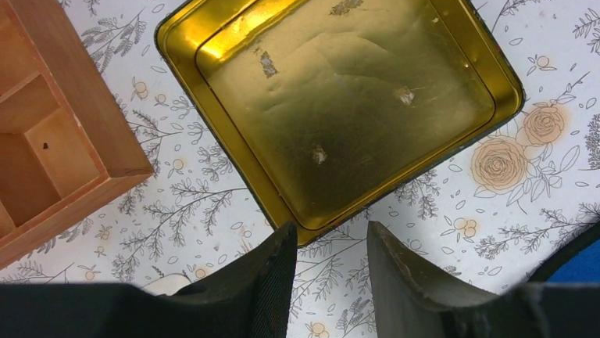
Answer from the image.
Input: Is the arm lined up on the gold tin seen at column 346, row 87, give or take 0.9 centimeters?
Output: No
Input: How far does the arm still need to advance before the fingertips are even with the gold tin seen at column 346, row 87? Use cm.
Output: 13.3
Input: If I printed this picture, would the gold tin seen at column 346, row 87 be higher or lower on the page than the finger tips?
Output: Higher
